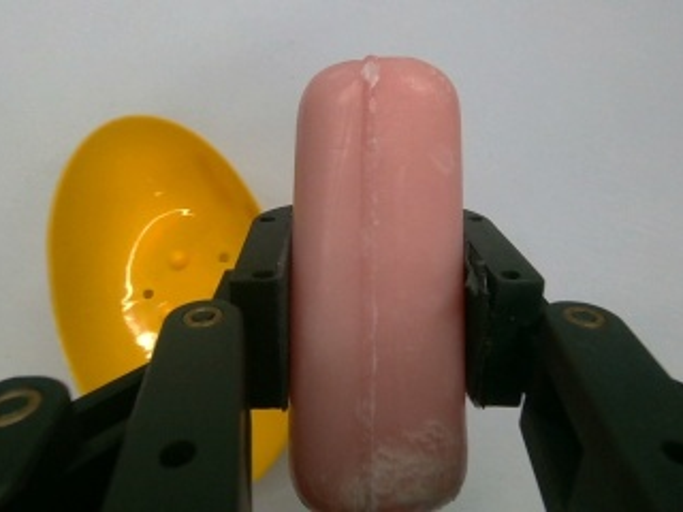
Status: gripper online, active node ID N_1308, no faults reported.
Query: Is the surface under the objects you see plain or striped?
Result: Plain
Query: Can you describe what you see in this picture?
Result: A pink bar with rounded ends is between two black gripper fingers, with a shiny yellow oval dish behind it on a plain pale surface.
Query: Looking at this photo, what's the depth of the spot at pixel [400, 186], in inches? Number only.
Result: 3.1
Query: From this vantage point, how far off is the yellow oval dish at [146, 257], in inches? Number only.
Result: 6.9
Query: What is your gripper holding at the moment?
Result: A pink bar with rounded ends
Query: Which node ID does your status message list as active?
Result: N_1308
